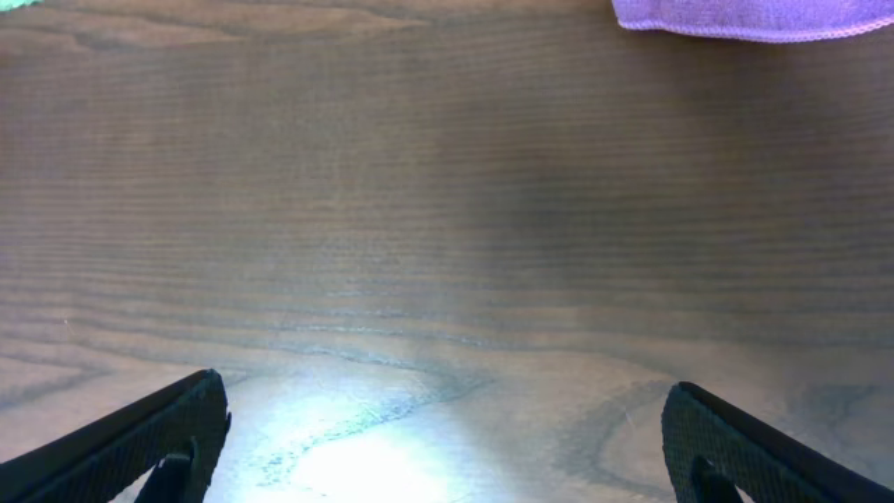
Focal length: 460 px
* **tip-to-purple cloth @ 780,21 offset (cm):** 15.2 right; 8.1 up; 15.8 forward
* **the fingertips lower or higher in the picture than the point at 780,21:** lower
